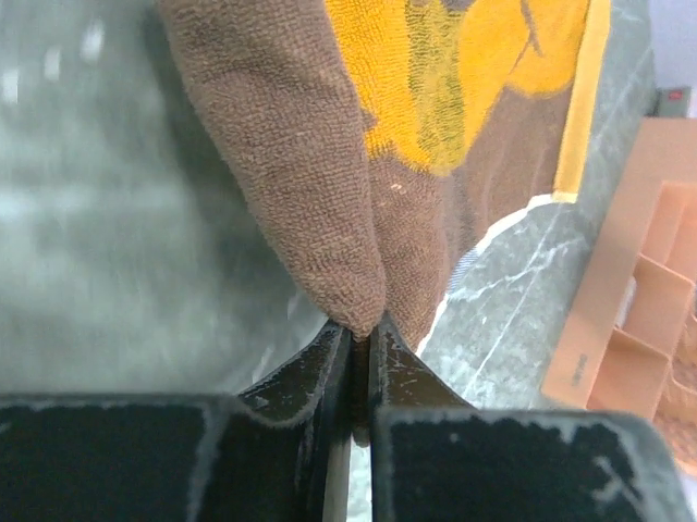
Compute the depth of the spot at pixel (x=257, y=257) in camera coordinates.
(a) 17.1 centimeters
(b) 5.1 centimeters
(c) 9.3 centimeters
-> a
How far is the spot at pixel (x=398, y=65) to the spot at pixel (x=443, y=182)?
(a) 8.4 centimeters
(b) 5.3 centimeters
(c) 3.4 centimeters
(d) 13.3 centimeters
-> b
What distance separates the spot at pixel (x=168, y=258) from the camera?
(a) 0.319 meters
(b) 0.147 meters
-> b
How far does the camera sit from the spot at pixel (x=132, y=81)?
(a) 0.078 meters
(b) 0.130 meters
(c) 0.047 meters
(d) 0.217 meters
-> b
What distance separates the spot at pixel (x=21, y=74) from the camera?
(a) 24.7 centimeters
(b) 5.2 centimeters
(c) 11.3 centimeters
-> c
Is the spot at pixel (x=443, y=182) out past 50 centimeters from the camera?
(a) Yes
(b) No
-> b
